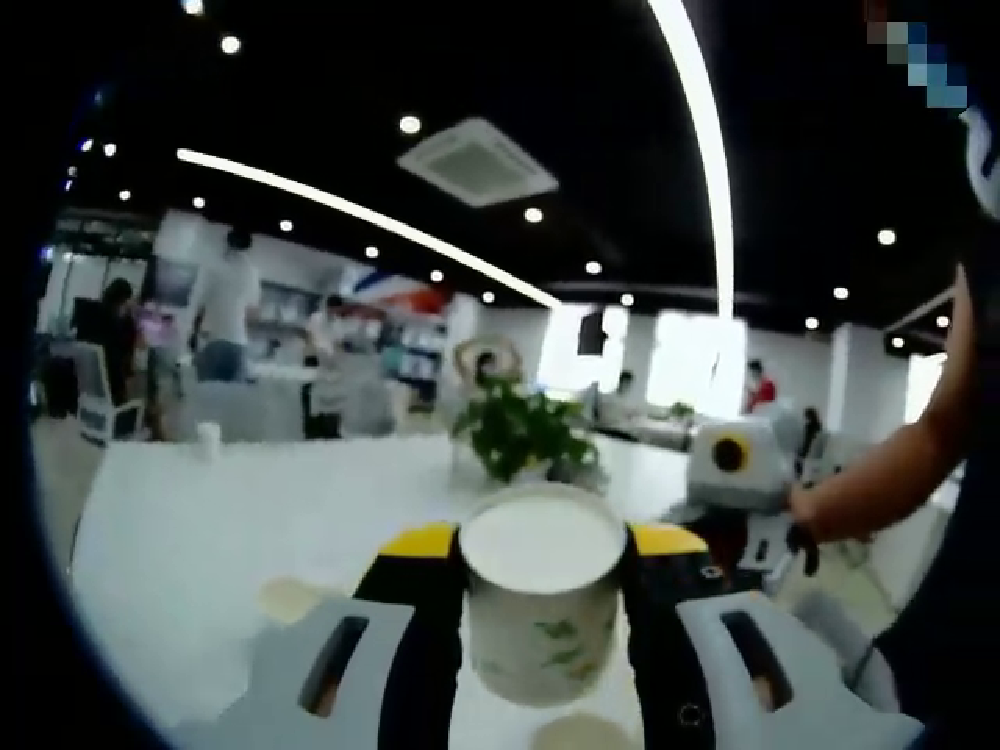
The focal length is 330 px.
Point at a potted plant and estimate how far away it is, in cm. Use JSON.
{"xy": [519, 430], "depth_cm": 76.5}
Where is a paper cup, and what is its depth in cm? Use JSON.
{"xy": [542, 546], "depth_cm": 8.9}
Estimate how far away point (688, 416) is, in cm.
375.9
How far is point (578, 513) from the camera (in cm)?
10.3
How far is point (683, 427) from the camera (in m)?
3.052
